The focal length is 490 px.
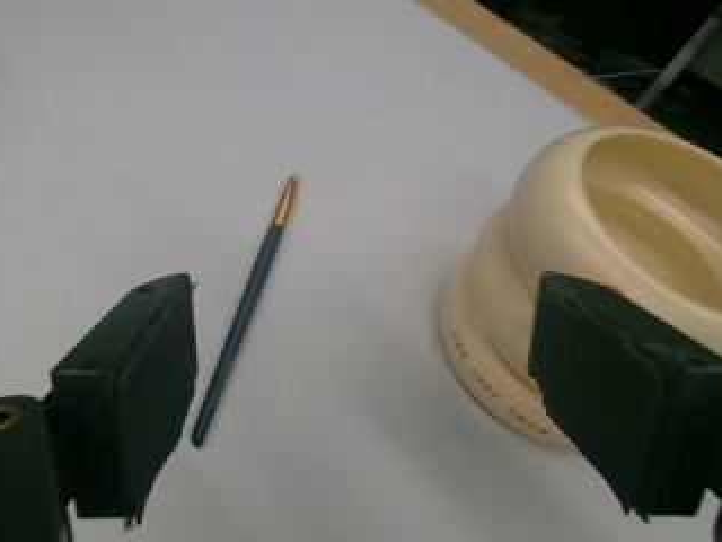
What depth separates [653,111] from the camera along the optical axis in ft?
5.75

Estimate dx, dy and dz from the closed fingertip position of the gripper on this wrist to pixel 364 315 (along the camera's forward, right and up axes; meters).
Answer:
(0.122, 0.002, -0.014)

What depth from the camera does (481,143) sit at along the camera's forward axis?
33.1 centimetres

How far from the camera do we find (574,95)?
42.5 centimetres

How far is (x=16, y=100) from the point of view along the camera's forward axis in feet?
0.82

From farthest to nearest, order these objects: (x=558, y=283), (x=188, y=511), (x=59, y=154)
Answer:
(x=59, y=154) → (x=188, y=511) → (x=558, y=283)

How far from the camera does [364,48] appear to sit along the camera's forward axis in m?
0.36

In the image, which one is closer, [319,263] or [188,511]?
[188,511]

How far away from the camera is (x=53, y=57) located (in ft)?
0.91

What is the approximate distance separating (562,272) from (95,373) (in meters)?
0.14

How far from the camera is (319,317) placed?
227mm

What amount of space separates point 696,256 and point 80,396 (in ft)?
0.75

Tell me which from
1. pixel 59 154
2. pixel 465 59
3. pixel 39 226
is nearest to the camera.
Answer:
pixel 39 226

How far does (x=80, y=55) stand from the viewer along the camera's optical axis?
28.3cm

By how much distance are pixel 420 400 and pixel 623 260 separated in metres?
0.10

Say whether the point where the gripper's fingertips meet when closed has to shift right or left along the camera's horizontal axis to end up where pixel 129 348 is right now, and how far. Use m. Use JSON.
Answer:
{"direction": "left", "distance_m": 0.032}

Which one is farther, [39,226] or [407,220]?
[407,220]

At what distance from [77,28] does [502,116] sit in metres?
0.29

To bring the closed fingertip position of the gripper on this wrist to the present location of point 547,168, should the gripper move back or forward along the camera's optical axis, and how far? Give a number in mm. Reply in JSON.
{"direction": "forward", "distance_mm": 59}

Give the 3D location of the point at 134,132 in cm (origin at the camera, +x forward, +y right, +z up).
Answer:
(26.0, -12.5, 7.7)

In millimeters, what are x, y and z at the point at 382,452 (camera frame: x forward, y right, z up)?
(200, 8, -74)

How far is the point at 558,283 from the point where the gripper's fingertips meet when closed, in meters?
0.04

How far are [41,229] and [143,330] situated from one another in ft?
0.60

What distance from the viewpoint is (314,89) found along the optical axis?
32.0 cm

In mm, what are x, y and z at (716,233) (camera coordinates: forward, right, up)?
(203, 138, 15)

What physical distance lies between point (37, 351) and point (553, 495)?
219mm

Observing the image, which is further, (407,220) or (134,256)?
(407,220)
